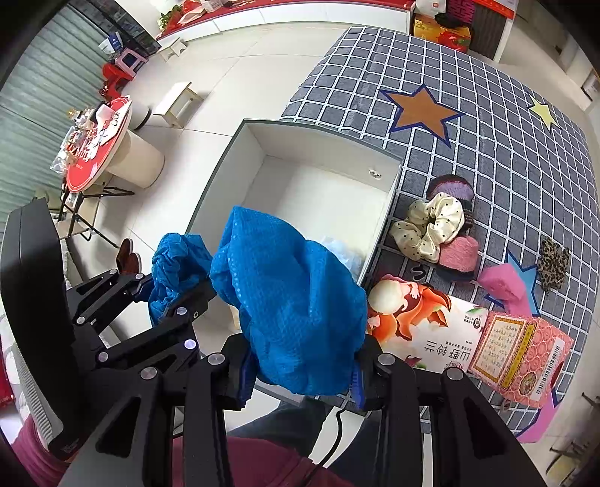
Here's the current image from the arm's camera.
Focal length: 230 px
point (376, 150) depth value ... 22.1 centimetres
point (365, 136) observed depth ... 32.3 centimetres
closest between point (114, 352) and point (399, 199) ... point (114, 352)
